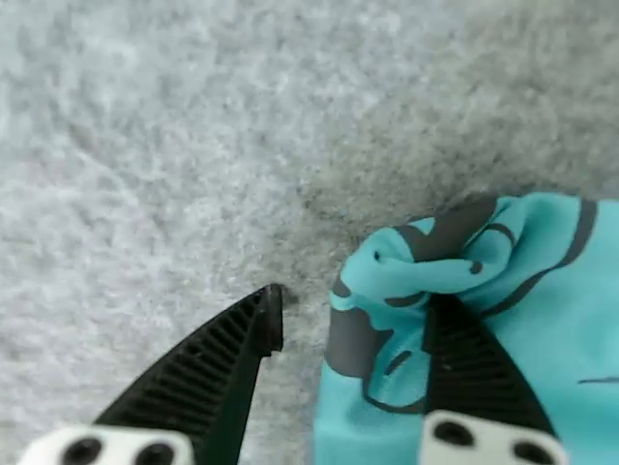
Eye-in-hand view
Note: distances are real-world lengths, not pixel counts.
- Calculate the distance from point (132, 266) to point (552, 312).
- 0.114 m
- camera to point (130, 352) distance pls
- 0.130 m
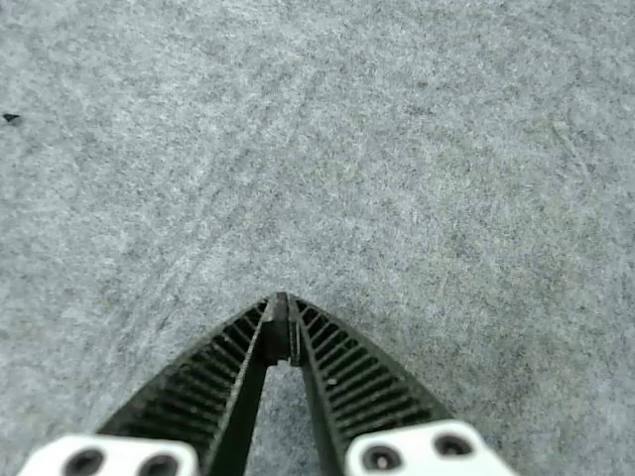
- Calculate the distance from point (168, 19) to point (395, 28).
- 0.099 m
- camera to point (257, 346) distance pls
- 0.111 m
